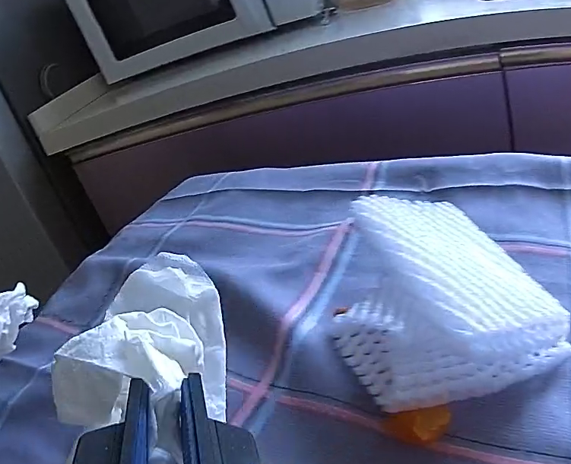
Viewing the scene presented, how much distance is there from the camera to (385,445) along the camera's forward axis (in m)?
0.191

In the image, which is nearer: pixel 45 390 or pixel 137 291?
pixel 137 291

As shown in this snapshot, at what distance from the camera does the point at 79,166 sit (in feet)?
2.476

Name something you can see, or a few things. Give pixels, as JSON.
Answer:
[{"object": "white foam fruit net", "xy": [446, 306]}]

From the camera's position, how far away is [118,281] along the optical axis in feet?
1.176

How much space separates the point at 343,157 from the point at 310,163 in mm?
49

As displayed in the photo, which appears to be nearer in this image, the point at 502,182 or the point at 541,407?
the point at 541,407

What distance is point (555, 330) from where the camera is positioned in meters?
0.178

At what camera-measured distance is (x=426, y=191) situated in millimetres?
359

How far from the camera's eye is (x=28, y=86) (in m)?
0.732

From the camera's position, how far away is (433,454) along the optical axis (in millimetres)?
180

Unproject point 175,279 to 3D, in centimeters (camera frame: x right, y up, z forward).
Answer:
(-4.1, -1.8, 17.0)

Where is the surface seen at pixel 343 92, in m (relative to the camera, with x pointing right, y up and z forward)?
(0.085, 0.187, 0.614)

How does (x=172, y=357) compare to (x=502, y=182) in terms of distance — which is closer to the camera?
(x=172, y=357)

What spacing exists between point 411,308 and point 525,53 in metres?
0.521

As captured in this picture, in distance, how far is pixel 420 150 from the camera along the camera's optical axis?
2.084 feet

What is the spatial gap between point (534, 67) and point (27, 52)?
0.844m

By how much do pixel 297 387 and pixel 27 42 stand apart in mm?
832
